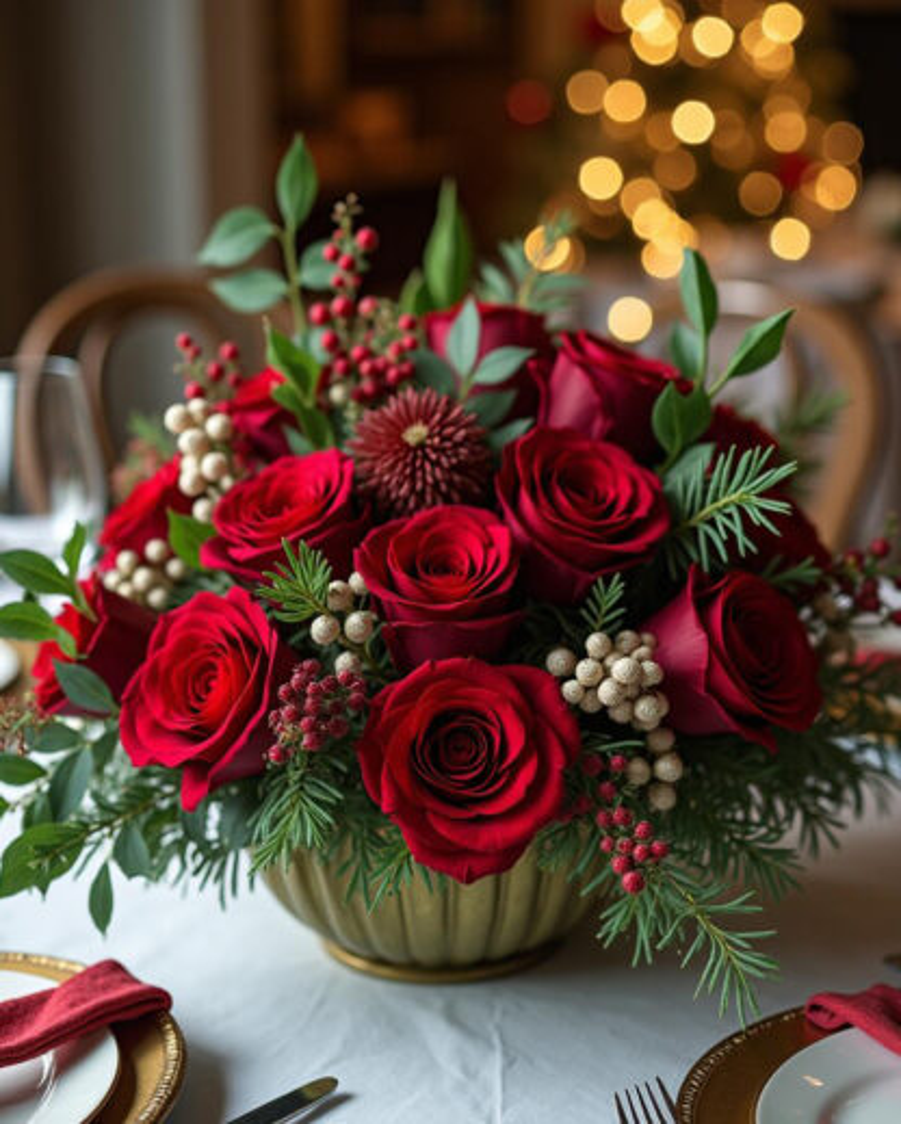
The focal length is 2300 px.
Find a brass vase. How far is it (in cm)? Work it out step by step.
Pixel: (436, 921)
Edge pixels: (276, 895), (570, 925)
Apparent size = sqrt((570 - 276)**2 + (925 - 895)**2) = 296 px
Actual size ~ 17.9 cm
Distance from the camera = focal length * actual size / apparent size = 2300 * 17.9 / 296 = 139.1 cm
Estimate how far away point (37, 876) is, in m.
1.353
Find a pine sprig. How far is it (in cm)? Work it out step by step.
Pixel: (722, 507)
Edge pixels: (668, 557), (772, 453)
Apparent size = sqrt((772 - 668)**2 + (557 - 453)**2) = 147 px
Actual size ~ 8.7 cm
Distance from the camera = focal length * actual size / apparent size = 2300 * 8.7 / 147 = 136.1 cm
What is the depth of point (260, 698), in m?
1.289
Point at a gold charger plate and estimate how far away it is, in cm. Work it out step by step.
Pixel: (741, 1070)
Edge pixels: (678, 1122), (804, 1018)
Apparent size = sqrt((804 - 678)**2 + (1122 - 1018)**2) = 163 px
Actual size ~ 9.1 cm
Distance from the camera = focal length * actual size / apparent size = 2300 * 9.1 / 163 = 128.4 cm
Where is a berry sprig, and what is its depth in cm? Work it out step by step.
Pixel: (315, 709)
Edge pixels: (267, 756), (358, 672)
Apparent size = sqrt((358 - 267)**2 + (756 - 672)**2) = 124 px
Actual size ~ 6.8 cm
Distance from the camera = focal length * actual size / apparent size = 2300 * 6.8 / 124 = 126.1 cm
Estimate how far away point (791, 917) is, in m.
1.529
